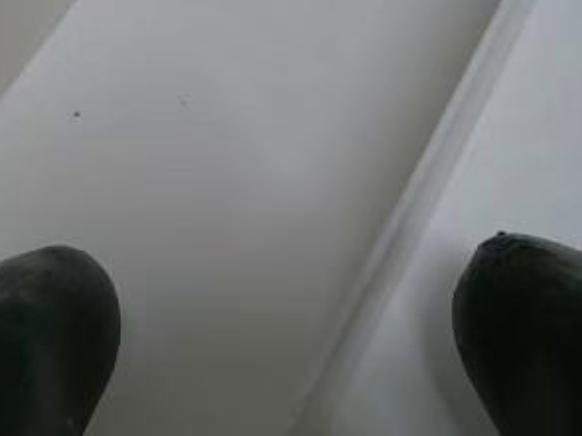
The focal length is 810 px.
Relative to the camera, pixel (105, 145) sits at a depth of one hundred forty-one millimetres.
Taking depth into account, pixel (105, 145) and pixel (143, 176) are eleven millimetres apart.
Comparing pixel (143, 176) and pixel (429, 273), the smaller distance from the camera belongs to pixel (429, 273).
